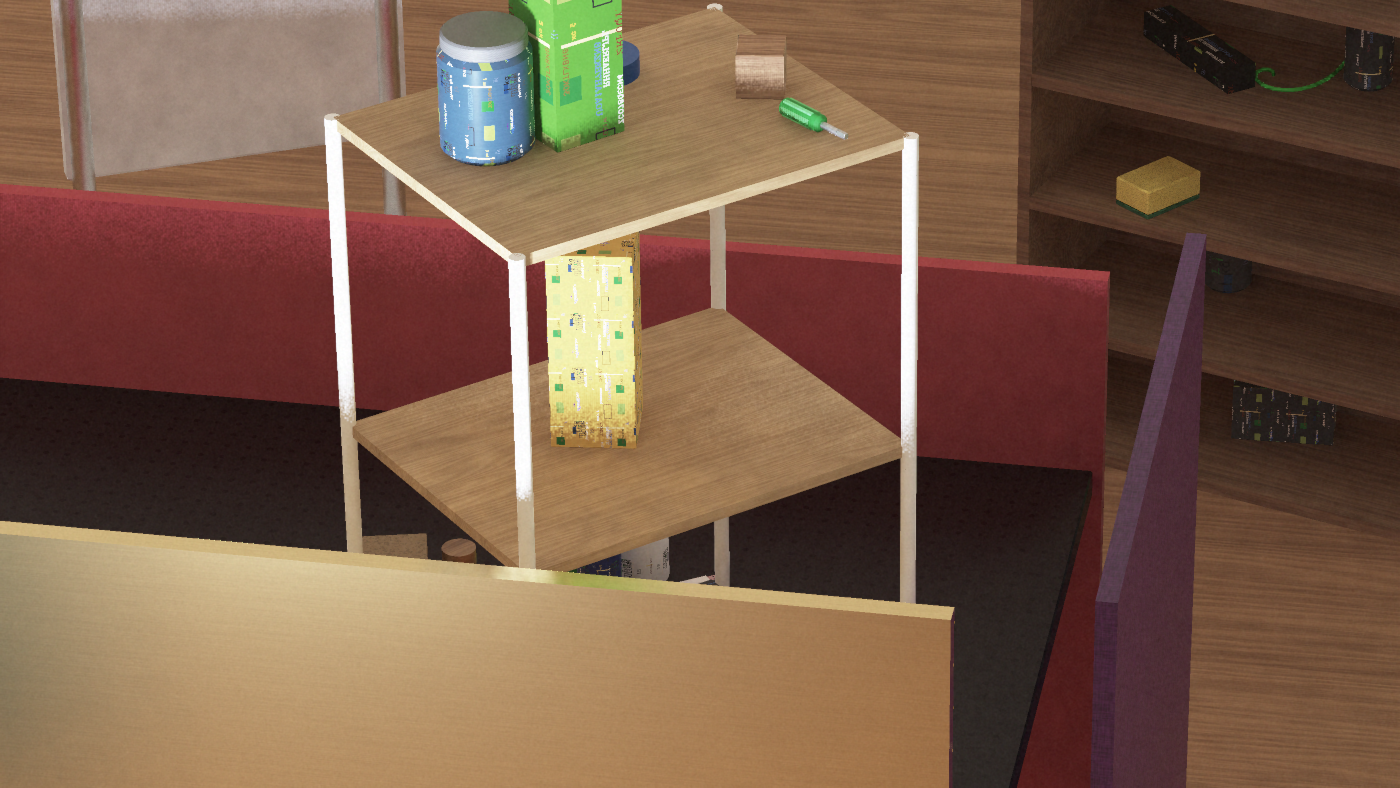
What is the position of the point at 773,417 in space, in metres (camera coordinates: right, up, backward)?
(0.067, -0.021, -4.930)

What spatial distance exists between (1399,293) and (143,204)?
181.5 cm

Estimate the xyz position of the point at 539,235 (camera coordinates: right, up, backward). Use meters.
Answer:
(-0.136, 0.134, -4.576)

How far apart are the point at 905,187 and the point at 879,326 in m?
0.705

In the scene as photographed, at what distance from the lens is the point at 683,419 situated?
194.04 inches

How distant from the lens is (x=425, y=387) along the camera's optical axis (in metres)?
5.583

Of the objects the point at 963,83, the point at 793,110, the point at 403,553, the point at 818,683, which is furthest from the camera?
the point at 963,83

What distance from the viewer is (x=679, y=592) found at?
4.394 metres

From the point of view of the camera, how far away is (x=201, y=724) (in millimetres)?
4546

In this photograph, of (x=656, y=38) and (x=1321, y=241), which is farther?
(x=1321, y=241)

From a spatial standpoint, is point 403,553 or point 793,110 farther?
point 403,553

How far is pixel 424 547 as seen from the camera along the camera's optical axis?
519.8 centimetres

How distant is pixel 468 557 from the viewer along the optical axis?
521.3cm

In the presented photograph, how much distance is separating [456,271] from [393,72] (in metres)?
1.047

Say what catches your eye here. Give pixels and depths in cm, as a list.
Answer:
- jar (485, 88): 464.5 cm
- cube (761, 67): 478.0 cm

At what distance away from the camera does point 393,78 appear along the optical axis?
651.7 cm

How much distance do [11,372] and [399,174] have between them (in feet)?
3.599

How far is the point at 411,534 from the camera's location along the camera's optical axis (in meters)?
5.220
